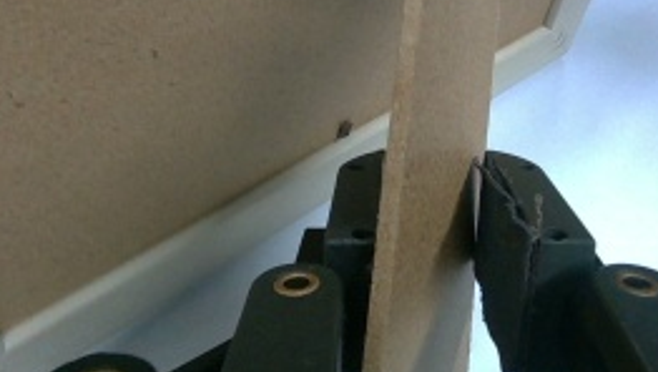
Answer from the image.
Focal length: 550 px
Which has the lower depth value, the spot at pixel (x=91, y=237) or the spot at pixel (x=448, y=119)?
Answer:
The spot at pixel (x=448, y=119) is closer.
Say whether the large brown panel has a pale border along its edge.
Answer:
Yes, a pale border runs along the panel's edge.
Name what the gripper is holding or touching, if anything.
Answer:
The gripper is holding a flat brown strip that looks like fibreboard between its jaws.
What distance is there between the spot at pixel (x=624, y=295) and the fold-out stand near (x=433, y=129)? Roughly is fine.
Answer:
3 centimeters
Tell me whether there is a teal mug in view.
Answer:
No, there's no mug.
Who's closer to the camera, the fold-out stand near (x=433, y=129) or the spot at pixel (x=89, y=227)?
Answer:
The fold-out stand near (x=433, y=129) is in front.
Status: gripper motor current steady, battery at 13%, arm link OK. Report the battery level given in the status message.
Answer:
The battery level is 13%.
